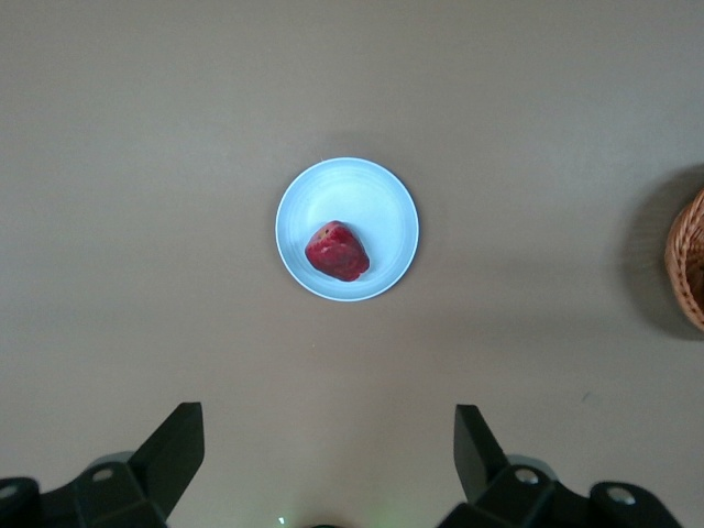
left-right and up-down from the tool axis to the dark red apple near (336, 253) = left by 2 centimetres and up by 5 centimetres
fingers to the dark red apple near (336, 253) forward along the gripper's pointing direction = 39 centimetres
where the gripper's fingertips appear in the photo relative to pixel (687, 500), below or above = above
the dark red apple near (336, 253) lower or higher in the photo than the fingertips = higher
